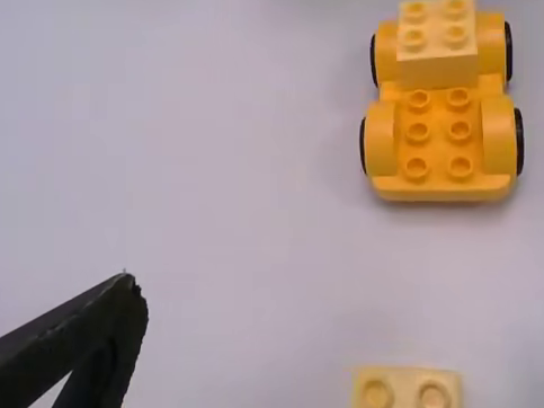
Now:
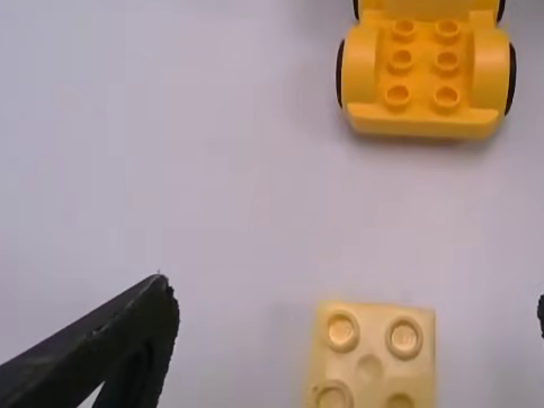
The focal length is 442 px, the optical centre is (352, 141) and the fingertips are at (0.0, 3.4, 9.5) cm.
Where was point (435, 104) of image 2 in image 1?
[450, 174]
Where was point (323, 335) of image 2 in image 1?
[361, 402]
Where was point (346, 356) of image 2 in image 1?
out of view
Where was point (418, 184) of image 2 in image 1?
[442, 246]
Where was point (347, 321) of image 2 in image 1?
[381, 387]
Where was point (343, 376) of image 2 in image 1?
out of view
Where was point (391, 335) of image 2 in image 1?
[421, 398]
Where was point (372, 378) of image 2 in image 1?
out of view
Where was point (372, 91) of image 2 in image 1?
[393, 164]
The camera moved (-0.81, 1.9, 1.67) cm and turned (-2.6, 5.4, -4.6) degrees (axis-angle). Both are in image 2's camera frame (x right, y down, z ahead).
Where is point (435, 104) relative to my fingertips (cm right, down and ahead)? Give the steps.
Same point in image 1: (450, 174)
Lens distortion: small
Without the rotation = (450, 174) rotated by (2.6, -5.4, 4.6) degrees = (405, 159)
Shift in y = 159 - 104 = 55 px
Pixels from centre = 159 - 141 = 18 px
Depth = (focal length * move down - pixels from centre * move ahead) / shift = (442 * 1.9 - 18 * 1.67) / 55 = (839.8 - 30.06) / 55 = 809.74 / 55 = 14.7 cm
Right of the camera = (x - centre x) * depth / focal length = (435 - 352) * 14.7 / 442 = 2.8 cm
Down from the camera = (y - centre y) * depth / focal length = (104 - 141) * 14.7 / 442 = -1.2 cm
Offset = (right, down, depth) - fingertips = (2.8, -1.2, 14.7) - (0.0, 3.4, 9.5) = (2.8, -4.6, 5.2) cm
Would the fingertips close on that exact spot? no
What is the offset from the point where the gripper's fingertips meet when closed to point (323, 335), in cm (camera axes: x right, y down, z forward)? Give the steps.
Same point in image 1: (361, 402)
Lens distortion: small
Without the rotation = (361, 402) rotated by (2.6, -5.4, 4.6) degrees = (300, 375)
Shift in y = 375 - 335 = 40 px
Pixels from centre = 375 - 141 = 234 px
Depth = (focal length * move down - pixels from centre * move ahead) / shift = (442 * 1.9 - 234 * 1.67) / 40 = (839.8 - 390.78) / 40 = 449.02 / 40 = 11.2 cm
Right of the camera = (x - centre x) * depth / focal length = (323 - 352) * 11.2 / 442 = -0.7 cm
Down from the camera = (y - centre y) * depth / focal length = (335 - 141) * 11.2 / 442 = 4.9 cm
Offset = (right, down, depth) - fingertips = (-0.7, 4.9, 11.2) - (0.0, 3.4, 9.5) = (-0.7, 1.5, 1.7) cm
Would the fingertips close on that exact spot? no
